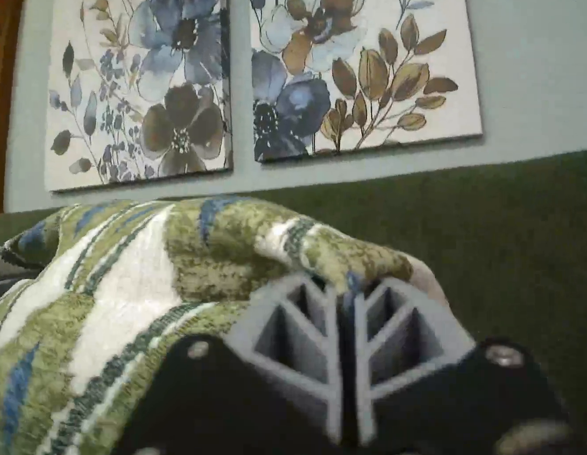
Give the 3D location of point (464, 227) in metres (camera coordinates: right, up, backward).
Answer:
(0.251, -0.007, -0.619)

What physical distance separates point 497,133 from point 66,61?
152.2 centimetres

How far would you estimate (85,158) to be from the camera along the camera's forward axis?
150.0 centimetres

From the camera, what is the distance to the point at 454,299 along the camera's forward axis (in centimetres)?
58.9

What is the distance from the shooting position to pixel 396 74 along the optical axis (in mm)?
1017

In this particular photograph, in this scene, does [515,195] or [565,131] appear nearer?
[515,195]

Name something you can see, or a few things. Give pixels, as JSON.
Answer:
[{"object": "cloth", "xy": [135, 300]}]

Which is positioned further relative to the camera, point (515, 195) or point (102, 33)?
point (102, 33)

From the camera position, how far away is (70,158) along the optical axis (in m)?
1.534

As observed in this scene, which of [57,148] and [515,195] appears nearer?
[515,195]

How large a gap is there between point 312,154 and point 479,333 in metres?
0.685

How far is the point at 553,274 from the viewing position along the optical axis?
541 mm

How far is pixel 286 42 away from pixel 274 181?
1.288 feet

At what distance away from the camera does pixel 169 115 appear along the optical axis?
4.366ft

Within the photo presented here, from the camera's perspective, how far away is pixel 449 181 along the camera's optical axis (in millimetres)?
670

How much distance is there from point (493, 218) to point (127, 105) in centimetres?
123.2

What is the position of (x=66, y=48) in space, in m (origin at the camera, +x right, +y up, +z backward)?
(-0.872, 0.649, -1.549)

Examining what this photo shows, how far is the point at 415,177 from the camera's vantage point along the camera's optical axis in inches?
27.92
